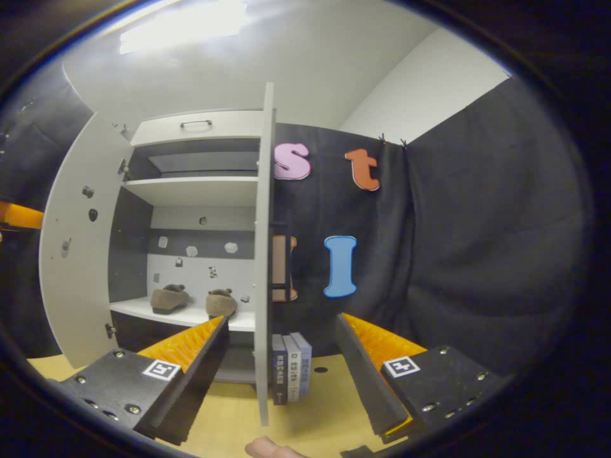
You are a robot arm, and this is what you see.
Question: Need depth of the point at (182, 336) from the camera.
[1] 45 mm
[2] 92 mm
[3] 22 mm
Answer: [2] 92 mm

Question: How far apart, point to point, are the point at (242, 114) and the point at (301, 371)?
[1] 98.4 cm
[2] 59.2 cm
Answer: [1] 98.4 cm

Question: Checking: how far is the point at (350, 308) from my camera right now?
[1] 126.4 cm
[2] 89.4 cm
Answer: [2] 89.4 cm

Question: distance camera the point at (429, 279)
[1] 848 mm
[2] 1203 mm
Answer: [1] 848 mm

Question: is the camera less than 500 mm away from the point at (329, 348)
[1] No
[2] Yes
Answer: [1] No

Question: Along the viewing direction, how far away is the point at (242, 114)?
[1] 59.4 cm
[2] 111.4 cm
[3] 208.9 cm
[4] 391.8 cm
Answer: [1] 59.4 cm

